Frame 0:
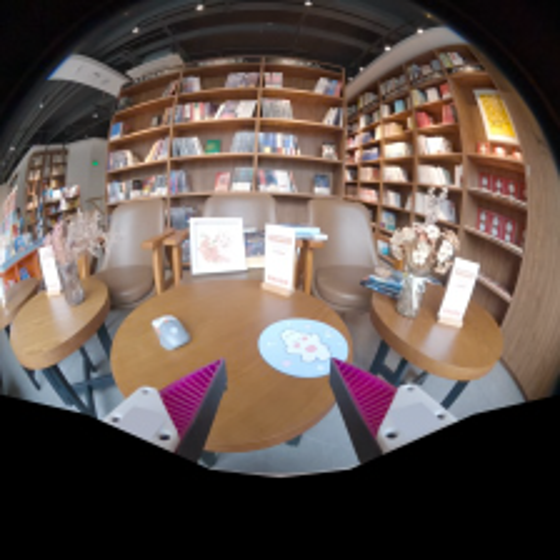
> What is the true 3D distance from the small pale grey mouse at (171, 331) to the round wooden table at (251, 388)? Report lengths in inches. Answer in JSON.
{"value_in": 8.5}
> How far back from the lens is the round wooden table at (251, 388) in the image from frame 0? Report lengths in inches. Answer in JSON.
{"value_in": 13.8}
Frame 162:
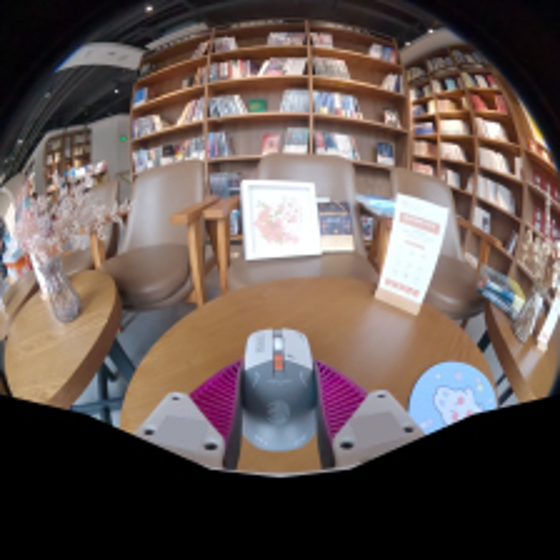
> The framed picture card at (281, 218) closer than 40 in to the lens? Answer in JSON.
{"value": true}
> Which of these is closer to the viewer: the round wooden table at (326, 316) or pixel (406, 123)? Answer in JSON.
{"value": "round wooden table at (326, 316)"}
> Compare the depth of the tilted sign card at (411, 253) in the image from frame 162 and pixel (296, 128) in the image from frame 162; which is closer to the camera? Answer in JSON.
{"value": "tilted sign card at (411, 253) in the image from frame 162"}
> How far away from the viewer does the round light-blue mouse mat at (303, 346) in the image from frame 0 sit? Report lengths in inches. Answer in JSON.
{"value_in": 18.3}
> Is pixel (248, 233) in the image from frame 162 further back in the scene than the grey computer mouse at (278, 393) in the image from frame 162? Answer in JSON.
{"value": true}
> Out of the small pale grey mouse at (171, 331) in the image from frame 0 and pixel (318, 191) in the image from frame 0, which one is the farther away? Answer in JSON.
{"value": "pixel (318, 191) in the image from frame 0"}
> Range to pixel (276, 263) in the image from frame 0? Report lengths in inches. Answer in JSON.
{"value_in": 27.2}
